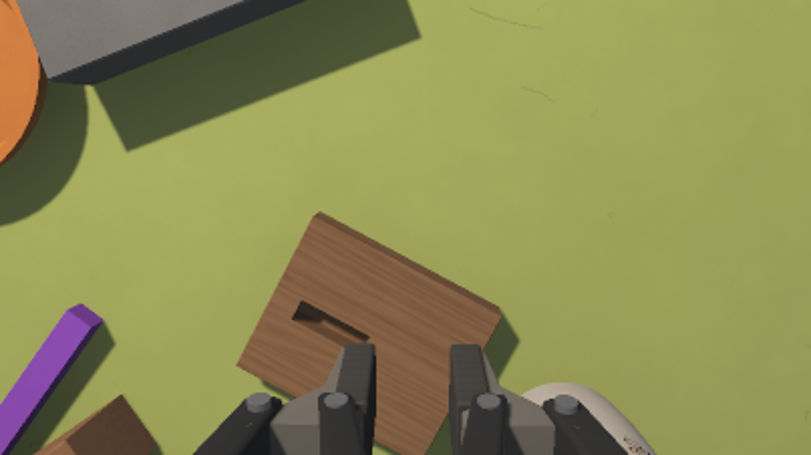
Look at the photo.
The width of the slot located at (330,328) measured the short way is 10 mm.
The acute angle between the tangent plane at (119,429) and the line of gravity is 0°.
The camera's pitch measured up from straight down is 10°.
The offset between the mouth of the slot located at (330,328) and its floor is 12 mm.
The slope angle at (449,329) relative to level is 0°.
